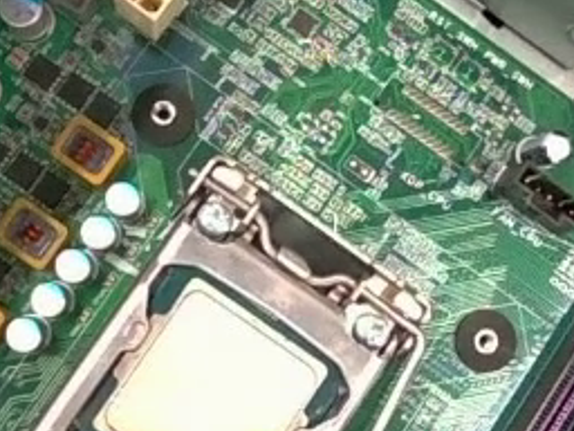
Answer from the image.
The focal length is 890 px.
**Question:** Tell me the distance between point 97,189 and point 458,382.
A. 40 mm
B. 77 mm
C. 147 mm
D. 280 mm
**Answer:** B.

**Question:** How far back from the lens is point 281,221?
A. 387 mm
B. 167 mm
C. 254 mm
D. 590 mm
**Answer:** B.

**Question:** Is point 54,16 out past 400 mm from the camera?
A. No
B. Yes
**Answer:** A.

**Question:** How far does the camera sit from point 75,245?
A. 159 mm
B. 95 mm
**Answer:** A.

